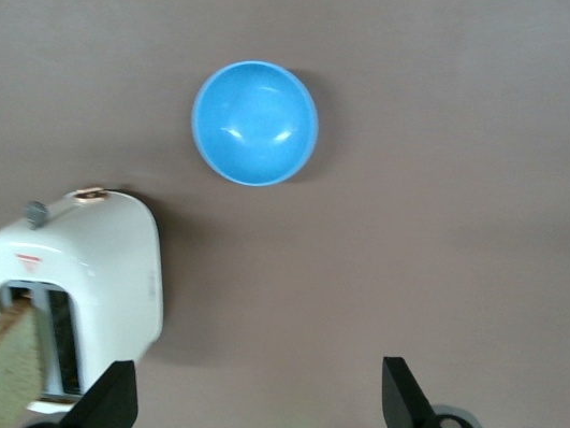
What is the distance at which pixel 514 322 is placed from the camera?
55.3 centimetres

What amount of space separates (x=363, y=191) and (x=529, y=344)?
315 millimetres

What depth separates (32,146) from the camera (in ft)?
1.80

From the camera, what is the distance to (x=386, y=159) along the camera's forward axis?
0.50 m

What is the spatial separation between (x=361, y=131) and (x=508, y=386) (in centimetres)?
42.0

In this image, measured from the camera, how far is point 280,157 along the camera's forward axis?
0.50 meters

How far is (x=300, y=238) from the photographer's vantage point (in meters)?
0.55

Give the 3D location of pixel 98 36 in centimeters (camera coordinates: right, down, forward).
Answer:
(-22.5, -21.4, 49.5)

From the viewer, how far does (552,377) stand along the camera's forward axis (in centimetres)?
57.4

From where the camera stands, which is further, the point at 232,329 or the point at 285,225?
the point at 232,329

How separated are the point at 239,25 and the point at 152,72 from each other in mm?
121

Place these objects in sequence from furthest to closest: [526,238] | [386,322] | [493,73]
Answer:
[386,322], [526,238], [493,73]

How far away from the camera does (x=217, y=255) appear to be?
572 millimetres

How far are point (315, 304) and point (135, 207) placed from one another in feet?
0.89

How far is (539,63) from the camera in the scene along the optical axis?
1.481ft

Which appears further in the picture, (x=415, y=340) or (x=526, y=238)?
(x=415, y=340)

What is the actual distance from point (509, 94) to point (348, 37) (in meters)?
0.19

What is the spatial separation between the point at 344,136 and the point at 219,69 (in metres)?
0.17

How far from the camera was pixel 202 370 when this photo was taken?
2.089ft

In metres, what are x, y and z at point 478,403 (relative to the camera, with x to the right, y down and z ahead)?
(0.281, 0.276, 0.601)

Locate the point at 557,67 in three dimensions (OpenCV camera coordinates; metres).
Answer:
(0.301, -0.162, 0.450)

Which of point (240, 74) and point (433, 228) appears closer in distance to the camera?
point (240, 74)

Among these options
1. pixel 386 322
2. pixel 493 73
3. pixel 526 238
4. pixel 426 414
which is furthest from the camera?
pixel 386 322
